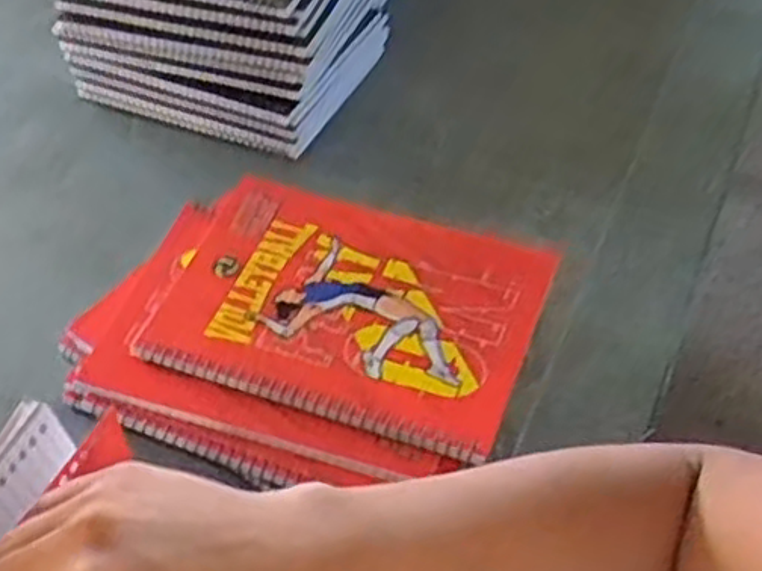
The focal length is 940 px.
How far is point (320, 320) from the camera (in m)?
0.505
